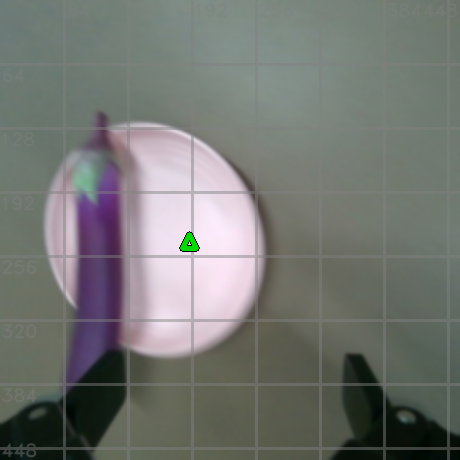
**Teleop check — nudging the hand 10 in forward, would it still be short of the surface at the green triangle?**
no

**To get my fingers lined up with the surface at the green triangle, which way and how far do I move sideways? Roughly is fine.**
left: 2 in

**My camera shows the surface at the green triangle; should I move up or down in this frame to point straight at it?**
up

